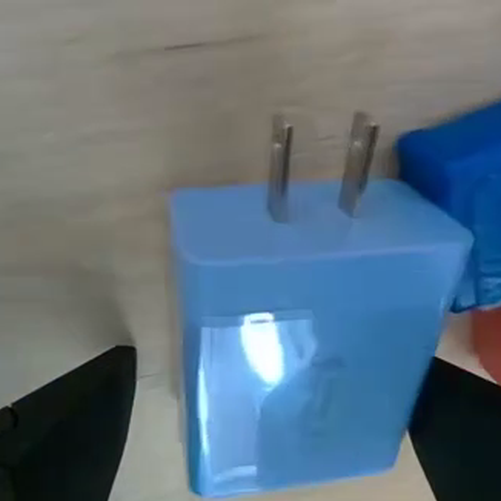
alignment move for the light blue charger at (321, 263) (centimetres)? 0.5 centimetres right and 3.3 centimetres up.
